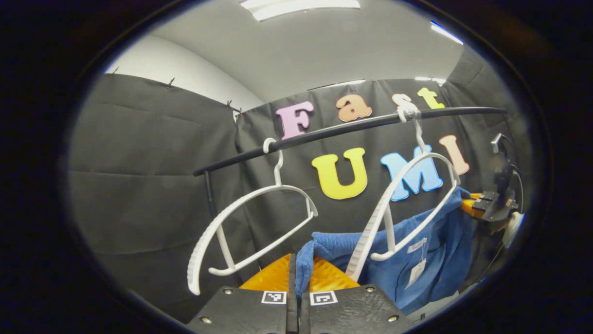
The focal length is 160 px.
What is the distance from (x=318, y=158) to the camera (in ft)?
3.08

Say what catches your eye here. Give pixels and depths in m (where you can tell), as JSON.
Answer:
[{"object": "black rail", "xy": [348, 129], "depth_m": 0.230}, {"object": "blue ribbed garment", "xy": [416, 253]}]

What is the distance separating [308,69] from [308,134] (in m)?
2.43

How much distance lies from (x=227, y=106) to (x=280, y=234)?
4.016ft

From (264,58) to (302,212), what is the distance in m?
2.27

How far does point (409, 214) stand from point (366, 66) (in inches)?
98.65

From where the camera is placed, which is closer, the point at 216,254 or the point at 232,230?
the point at 216,254

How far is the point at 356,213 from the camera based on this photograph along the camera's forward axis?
0.77 m

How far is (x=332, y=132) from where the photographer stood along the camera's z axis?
0.784 ft

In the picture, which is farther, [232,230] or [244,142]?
[244,142]

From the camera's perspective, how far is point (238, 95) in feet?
6.13

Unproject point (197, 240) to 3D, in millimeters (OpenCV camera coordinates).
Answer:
(-502, 411, 581)

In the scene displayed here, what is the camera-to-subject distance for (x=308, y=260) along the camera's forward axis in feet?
0.32

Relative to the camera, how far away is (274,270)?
0.304 ft

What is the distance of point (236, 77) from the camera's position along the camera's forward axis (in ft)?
6.36

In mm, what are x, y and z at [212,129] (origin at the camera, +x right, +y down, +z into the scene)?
(-591, -307, 959)

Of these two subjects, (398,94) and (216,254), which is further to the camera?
(398,94)

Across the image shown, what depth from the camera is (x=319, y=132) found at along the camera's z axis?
0.24 meters
